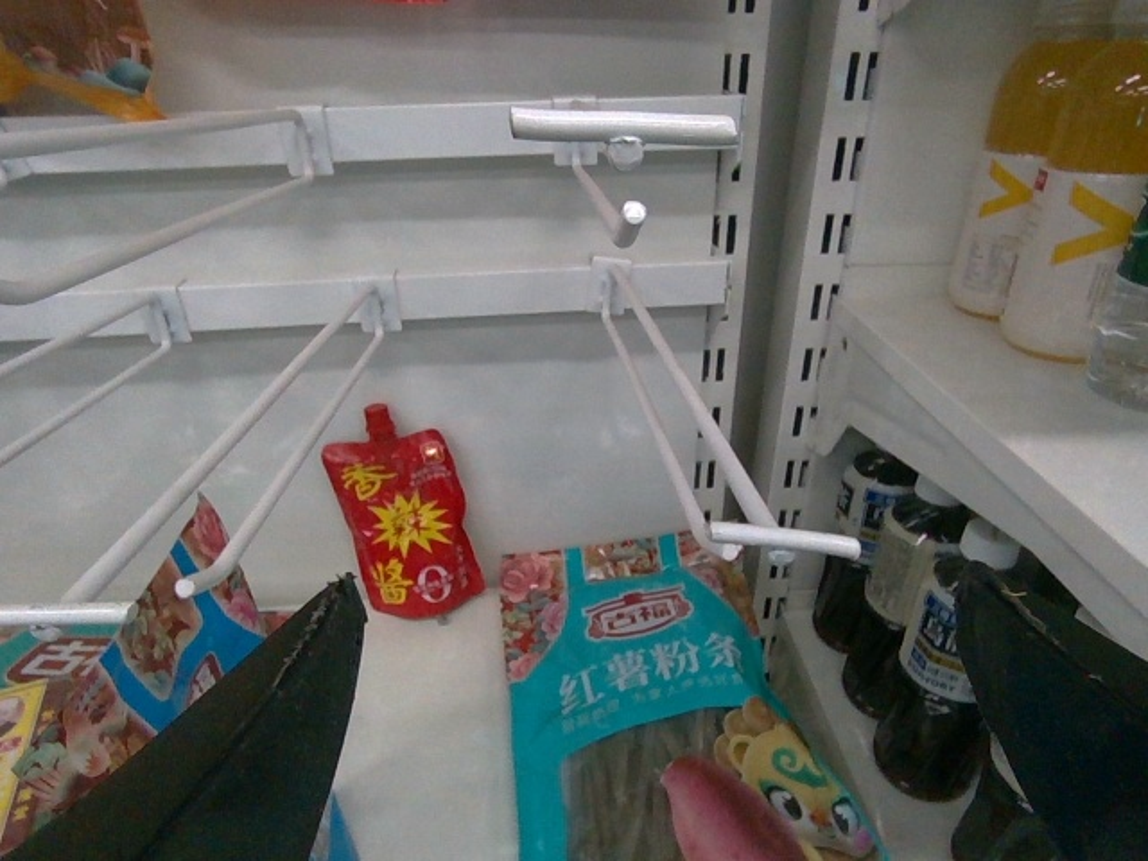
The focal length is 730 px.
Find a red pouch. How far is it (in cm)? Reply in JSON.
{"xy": [397, 483], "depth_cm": 52.8}
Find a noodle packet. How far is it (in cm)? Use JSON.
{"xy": [655, 743], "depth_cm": 41.6}
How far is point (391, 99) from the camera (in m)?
0.405
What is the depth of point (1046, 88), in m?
0.393
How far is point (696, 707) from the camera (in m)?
0.431
